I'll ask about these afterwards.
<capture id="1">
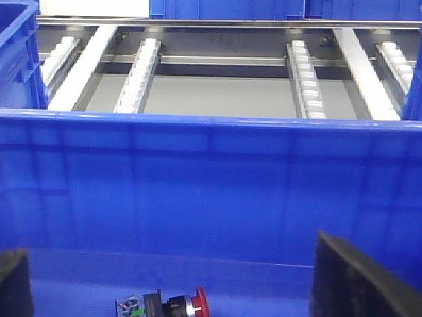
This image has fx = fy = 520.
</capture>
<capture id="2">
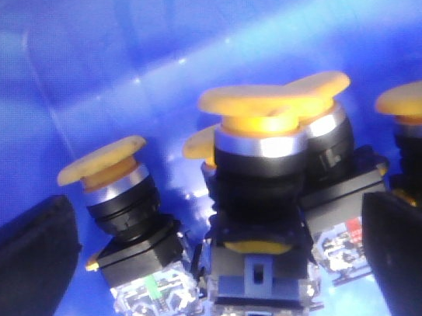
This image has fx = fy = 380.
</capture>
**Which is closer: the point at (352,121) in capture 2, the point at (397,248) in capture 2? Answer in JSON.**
{"answer": "point at (397,248) in capture 2"}

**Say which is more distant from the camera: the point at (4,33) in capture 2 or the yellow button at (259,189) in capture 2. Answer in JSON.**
{"answer": "point at (4,33) in capture 2"}

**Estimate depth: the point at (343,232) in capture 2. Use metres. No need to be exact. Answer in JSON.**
{"answer_m": 0.14}

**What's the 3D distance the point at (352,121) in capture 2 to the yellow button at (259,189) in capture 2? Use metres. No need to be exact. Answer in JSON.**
{"answer_m": 0.07}

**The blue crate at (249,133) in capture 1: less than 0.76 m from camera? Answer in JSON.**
{"answer": true}

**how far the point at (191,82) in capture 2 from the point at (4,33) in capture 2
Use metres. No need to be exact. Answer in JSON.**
{"answer_m": 0.08}

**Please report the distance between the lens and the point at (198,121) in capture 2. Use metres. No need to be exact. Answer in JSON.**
{"answer_m": 0.17}

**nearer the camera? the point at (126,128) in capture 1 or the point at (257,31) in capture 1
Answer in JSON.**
{"answer": "point at (126,128) in capture 1"}

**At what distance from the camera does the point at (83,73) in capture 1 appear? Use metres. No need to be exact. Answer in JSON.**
{"answer_m": 0.87}

